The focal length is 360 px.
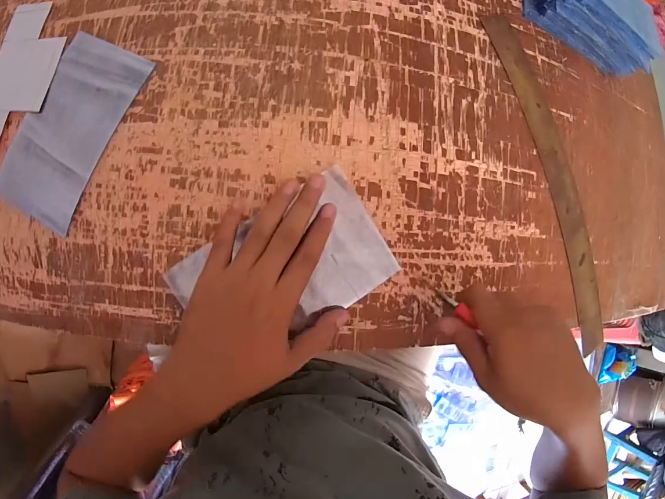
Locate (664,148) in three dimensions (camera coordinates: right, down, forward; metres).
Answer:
(0.591, -0.172, 0.406)

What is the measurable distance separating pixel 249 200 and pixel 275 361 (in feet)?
0.42

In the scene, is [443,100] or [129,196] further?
[443,100]

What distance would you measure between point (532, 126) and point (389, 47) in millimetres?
180

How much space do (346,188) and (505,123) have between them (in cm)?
19.0

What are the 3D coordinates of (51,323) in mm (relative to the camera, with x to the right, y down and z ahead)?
(-254, 70, 244)

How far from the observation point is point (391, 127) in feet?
0.98

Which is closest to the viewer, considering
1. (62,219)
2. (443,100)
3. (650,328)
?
(62,219)

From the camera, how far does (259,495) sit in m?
0.25

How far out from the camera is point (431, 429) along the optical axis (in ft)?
4.14

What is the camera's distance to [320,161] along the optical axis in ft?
0.95

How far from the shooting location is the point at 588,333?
362 millimetres

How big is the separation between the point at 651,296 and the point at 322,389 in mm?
527

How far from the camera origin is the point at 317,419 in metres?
0.34

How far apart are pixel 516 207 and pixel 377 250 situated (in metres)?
0.16

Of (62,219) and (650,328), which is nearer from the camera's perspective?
(62,219)

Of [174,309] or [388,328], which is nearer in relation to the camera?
[174,309]

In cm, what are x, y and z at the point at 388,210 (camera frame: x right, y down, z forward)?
(4.8, -3.3, 30.3)

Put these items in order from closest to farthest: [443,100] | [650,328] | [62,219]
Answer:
[62,219], [443,100], [650,328]

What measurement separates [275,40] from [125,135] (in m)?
0.15

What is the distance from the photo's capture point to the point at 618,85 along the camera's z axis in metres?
0.36

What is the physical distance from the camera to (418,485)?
0.840ft

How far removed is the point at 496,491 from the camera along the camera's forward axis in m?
1.34
